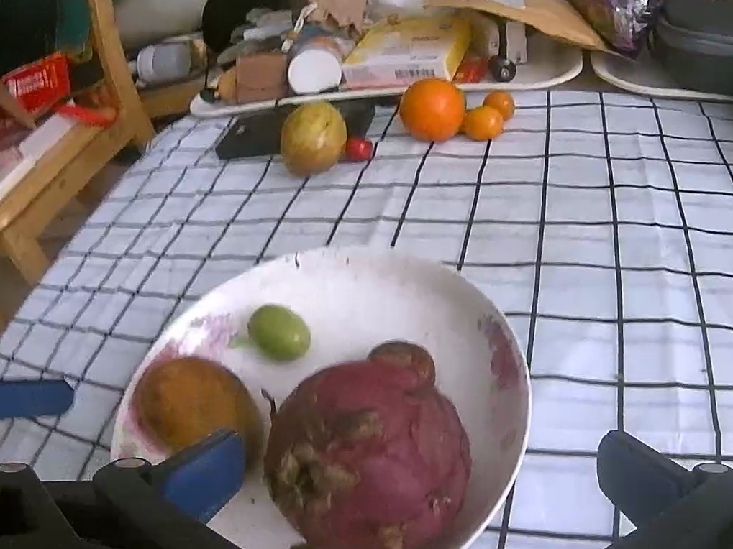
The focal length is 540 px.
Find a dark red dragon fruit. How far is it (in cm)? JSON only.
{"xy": [367, 454], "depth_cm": 16.0}
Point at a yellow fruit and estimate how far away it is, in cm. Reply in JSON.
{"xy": [315, 133], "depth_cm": 38.6}
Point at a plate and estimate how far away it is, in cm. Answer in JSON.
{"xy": [359, 298], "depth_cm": 29.6}
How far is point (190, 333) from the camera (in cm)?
28.2
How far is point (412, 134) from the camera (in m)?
0.421
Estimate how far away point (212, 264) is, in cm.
36.5
